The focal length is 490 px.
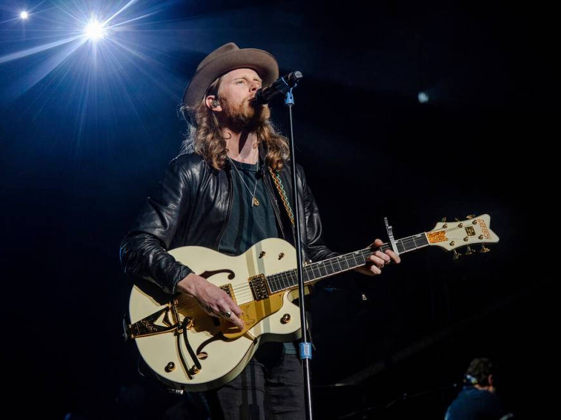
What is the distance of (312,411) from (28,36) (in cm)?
438

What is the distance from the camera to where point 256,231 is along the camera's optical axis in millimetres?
2849

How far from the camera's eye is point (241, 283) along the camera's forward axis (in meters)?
2.54

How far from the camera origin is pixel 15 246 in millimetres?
5015

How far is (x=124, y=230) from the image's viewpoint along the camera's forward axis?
5461mm

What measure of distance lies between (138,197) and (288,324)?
348 centimetres

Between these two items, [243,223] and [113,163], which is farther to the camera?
[113,163]

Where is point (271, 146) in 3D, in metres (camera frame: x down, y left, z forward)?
(-0.43, 0.06, 3.26)

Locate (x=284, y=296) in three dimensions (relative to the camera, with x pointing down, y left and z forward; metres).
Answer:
(0.46, -0.02, 2.58)

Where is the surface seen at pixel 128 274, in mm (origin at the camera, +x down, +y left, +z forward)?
(343, 801, 2558)

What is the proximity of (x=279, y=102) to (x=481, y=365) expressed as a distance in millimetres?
3701

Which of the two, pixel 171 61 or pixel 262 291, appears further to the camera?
pixel 171 61

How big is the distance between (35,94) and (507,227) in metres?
5.65

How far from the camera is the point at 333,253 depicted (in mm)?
2907

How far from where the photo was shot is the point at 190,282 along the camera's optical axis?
2.33m

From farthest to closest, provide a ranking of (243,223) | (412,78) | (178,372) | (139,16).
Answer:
(412,78) > (139,16) > (243,223) > (178,372)

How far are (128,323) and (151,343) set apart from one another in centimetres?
16

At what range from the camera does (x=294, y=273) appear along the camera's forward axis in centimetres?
261

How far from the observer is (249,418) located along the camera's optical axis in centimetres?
234

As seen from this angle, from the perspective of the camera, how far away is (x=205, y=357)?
234 cm

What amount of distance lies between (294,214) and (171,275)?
0.67m

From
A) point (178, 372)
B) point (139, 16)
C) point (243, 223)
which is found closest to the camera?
point (178, 372)

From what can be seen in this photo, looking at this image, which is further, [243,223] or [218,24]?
[218,24]
